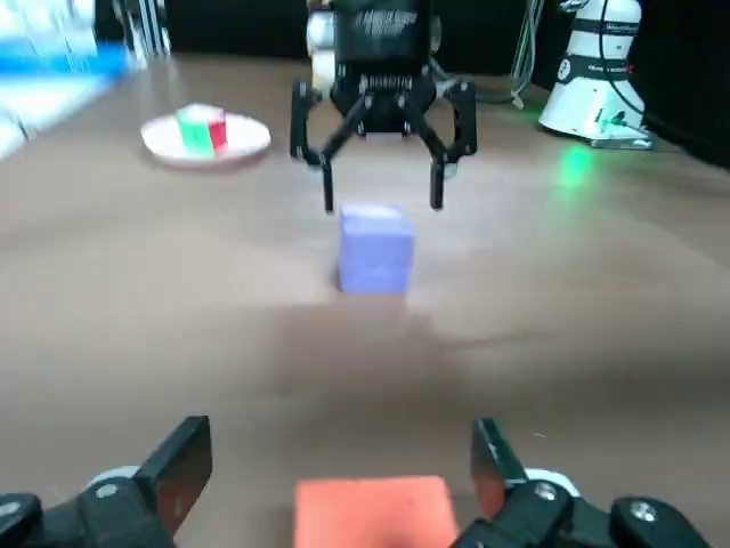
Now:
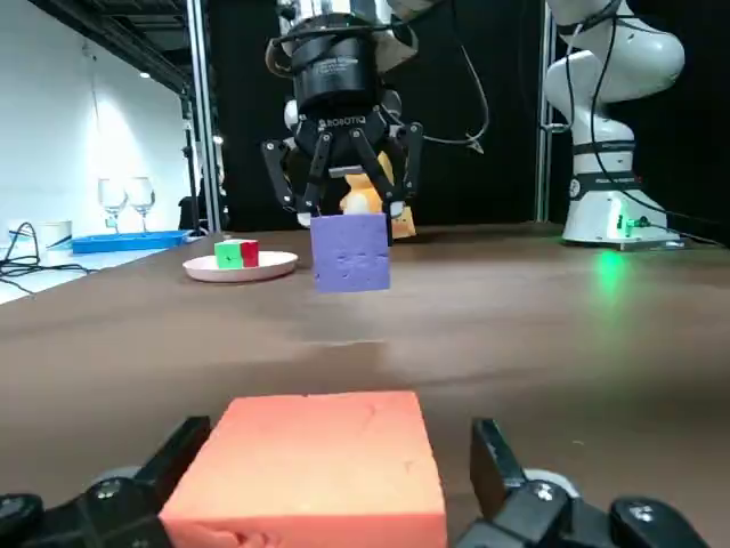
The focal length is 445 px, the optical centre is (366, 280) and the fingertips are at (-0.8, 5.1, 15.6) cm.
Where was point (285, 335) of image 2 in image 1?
[279, 269]
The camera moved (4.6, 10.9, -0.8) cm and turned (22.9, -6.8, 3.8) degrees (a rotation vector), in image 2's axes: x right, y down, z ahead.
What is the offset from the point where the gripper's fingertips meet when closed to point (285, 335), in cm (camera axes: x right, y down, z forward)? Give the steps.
Match in image 1: (279, 269)
Lens distortion: small
Without the rotation = (279, 269) rotated by (-22.9, 6.8, -3.8) degrees = (335, 458)
Shift in y = 458 − 335 = 123 px
Pixels from centre = 458 − 280 = 178 px
Depth = (focal length × move down − pixels from centre × move ahead) / shift = (445 × 10.9 − 178 × (-0.8)) / 123 = (4850.5 − (-142.4)) / 123 = 4992.9 / 123 = 40.6 cm
Right of the camera = (x − centre x) × depth / focal length = (285 − 366) × 40.6 / 445 = -7.4 cm
Down from the camera = (y − centre y) × depth / focal length = (335 − 280) × 40.6 / 445 = 5.0 cm
Offset = (right, down, depth) − fingertips = (-7.4, 5.0, 40.6) − (-0.8, 5.1, 15.6) = (-6.6, -0.1, 25.0) cm
Would the fingertips close on that exact spot? no
